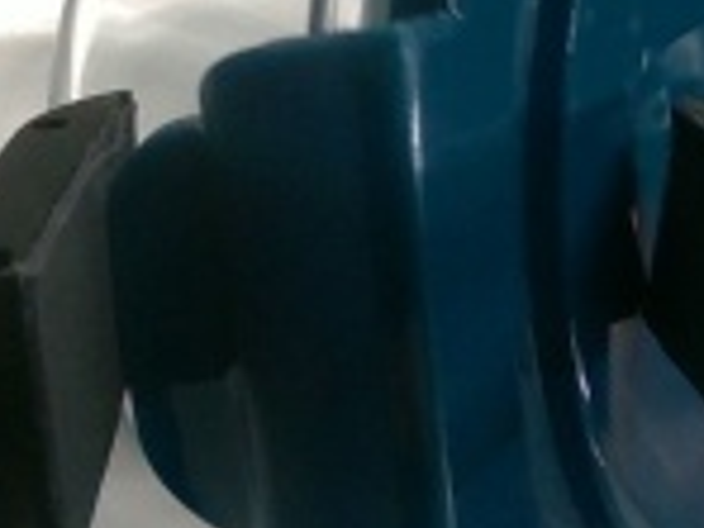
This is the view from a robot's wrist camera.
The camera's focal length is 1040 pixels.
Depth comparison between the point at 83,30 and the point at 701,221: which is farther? The point at 83,30.
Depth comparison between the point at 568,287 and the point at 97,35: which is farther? The point at 97,35.
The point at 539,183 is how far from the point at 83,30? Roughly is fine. 93 mm.
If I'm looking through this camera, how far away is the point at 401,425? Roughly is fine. 89 mm.
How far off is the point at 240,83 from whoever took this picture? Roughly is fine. 86 mm.
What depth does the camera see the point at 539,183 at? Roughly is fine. 97 mm.
